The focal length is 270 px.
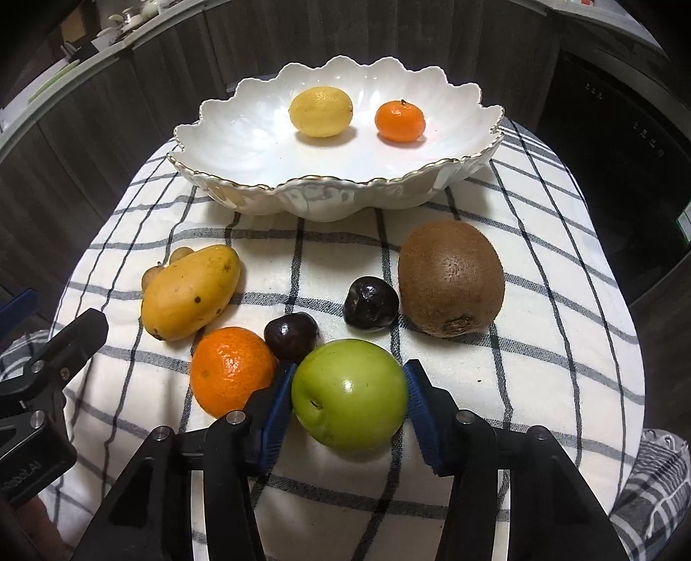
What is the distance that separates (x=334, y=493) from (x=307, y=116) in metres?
0.277

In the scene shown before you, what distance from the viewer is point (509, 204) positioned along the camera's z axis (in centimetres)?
19.0

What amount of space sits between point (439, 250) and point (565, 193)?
227mm

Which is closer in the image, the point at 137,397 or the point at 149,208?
the point at 137,397

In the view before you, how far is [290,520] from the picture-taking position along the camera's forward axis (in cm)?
9.7

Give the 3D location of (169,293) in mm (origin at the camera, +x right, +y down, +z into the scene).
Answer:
(-101, -2, 125)

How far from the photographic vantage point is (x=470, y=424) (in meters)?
0.070

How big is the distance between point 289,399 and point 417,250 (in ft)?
0.288

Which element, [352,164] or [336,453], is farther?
[352,164]

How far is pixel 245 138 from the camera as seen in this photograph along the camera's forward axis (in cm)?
23.3

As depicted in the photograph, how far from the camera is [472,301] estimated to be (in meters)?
0.108

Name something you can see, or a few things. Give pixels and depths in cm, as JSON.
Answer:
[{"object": "green apple", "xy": [350, 395], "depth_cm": 8.8}, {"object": "checked cloth", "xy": [539, 367], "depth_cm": 12.7}, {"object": "lemon", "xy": [321, 111], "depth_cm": 19.3}, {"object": "scalloped white bowl", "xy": [242, 143], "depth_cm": 22.9}]

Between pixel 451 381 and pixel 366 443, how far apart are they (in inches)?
2.50

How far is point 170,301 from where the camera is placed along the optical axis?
124 millimetres

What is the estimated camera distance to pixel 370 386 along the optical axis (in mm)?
91

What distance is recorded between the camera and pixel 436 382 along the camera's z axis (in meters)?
0.130

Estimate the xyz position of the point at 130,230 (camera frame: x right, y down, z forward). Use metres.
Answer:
(-0.232, -0.071, 0.204)

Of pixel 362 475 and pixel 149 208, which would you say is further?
pixel 149 208
